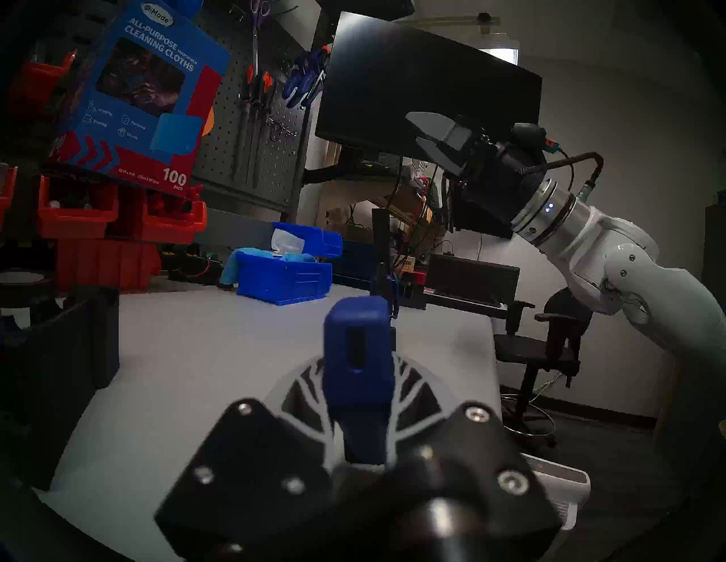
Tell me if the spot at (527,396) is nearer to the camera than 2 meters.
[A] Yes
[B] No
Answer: A
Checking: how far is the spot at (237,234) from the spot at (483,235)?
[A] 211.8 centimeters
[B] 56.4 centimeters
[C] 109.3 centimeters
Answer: A
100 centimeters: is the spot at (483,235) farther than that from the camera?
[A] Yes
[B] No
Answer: A
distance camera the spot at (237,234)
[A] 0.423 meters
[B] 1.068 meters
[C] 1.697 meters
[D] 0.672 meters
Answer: D
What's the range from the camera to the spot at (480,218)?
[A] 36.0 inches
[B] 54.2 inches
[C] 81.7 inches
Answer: C
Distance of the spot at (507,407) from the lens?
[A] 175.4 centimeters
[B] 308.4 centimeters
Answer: A
